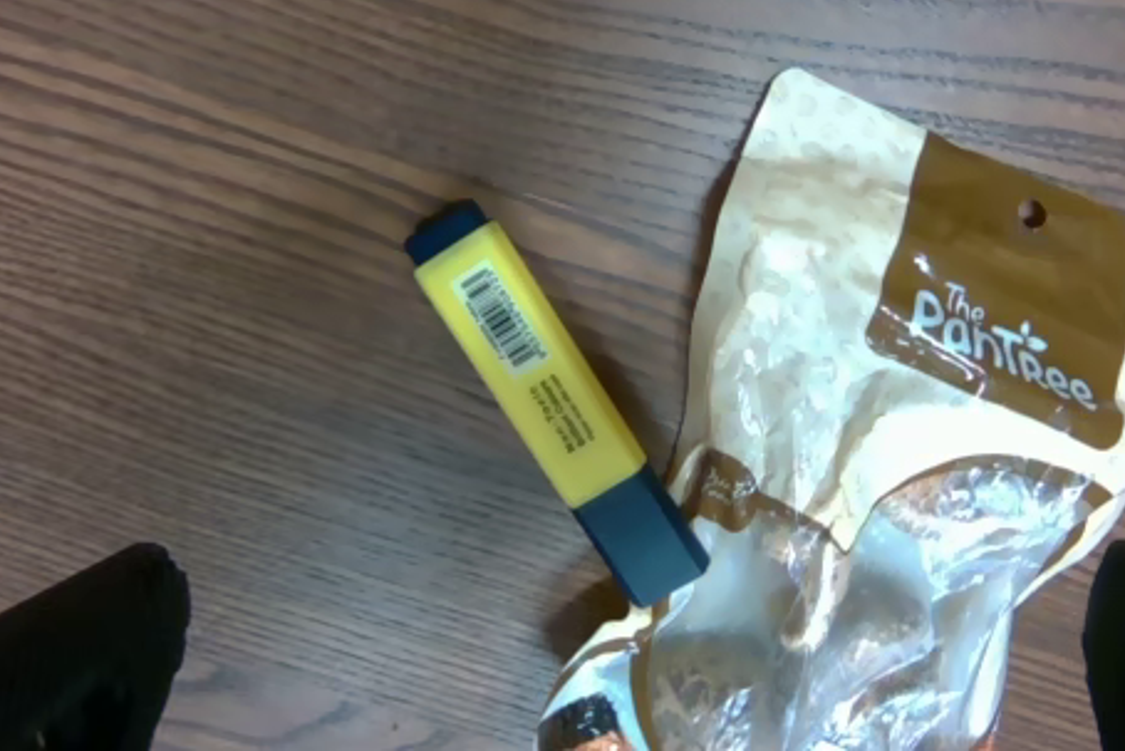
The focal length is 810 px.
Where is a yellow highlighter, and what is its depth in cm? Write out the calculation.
Position in the image: (538, 395)
Edge pixels: (434, 215), (677, 586)
Size in pixels = sqrt((677 - 434)**2 + (586 - 215)**2) = 443 px
Physical size ~ 11.6 cm
Distance from the camera = focal length * physical size / size in pixels = 810 * 11.6 / 443 = 21.2 cm
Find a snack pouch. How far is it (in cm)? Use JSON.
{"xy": [937, 454], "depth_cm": 20.1}
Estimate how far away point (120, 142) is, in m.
0.209
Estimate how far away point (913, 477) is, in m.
0.203
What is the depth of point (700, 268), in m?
0.220
